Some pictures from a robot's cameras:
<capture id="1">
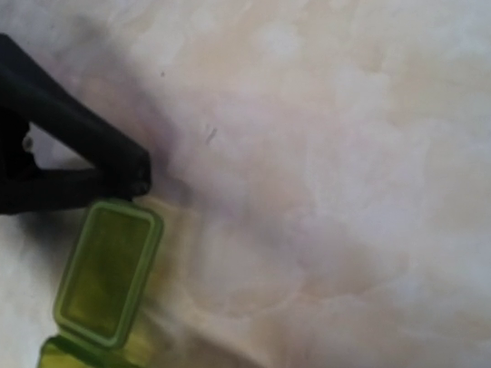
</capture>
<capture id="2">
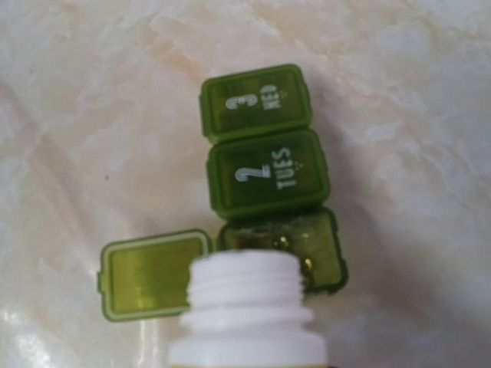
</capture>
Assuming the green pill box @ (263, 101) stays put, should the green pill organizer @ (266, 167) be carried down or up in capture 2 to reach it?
up
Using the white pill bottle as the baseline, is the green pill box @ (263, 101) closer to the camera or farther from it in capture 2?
farther
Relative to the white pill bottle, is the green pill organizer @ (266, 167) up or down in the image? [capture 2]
up
